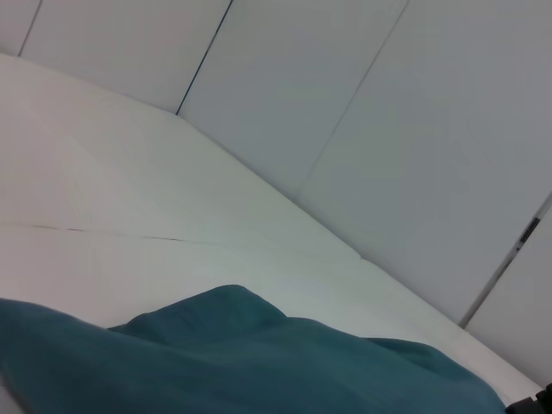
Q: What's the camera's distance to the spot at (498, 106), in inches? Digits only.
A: 32.9
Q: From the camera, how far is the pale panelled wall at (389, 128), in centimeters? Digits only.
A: 93.3
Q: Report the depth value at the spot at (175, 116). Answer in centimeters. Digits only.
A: 116.8
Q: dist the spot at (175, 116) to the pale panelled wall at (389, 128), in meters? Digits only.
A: 0.486
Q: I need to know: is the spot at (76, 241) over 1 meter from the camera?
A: No.
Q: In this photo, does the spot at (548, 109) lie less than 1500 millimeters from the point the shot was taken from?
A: Yes.
